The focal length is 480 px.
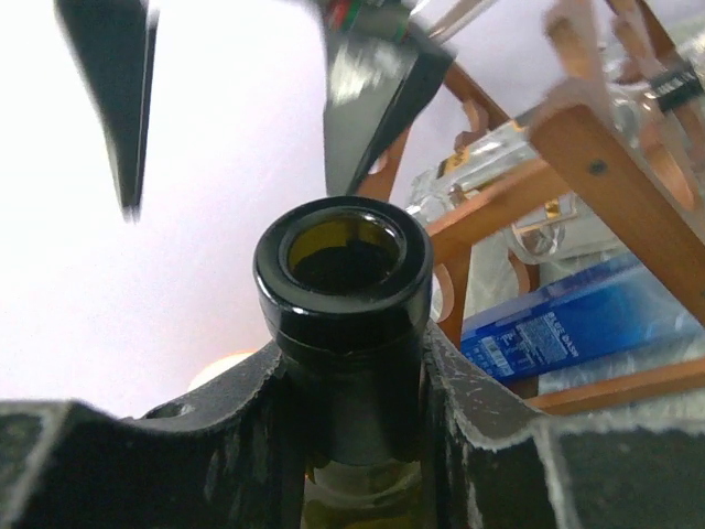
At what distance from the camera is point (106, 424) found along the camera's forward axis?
0.042m

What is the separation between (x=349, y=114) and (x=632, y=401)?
1.046ft

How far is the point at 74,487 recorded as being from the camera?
0.040 meters

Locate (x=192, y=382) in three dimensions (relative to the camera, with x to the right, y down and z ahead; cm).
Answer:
(-20.2, 15.1, 61.9)

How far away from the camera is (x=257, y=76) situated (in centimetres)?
61.3

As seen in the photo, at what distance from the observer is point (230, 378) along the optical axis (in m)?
0.095

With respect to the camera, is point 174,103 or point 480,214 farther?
point 174,103

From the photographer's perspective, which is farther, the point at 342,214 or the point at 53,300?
the point at 53,300

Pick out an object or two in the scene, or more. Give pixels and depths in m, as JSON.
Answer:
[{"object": "wine bottle", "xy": [344, 259], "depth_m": 0.088}]

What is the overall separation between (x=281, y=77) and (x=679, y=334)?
53.0 centimetres

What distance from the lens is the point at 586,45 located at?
0.846ft

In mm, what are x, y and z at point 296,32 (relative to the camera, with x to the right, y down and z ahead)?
(-71, -300, 622)

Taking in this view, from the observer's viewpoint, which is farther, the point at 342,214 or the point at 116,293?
the point at 116,293

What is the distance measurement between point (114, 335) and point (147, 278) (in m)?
0.079

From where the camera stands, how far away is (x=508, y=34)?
2.375 ft

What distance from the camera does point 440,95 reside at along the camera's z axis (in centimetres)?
69.5

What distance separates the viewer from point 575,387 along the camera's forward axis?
37.8cm

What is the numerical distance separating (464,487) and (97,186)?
61.4cm
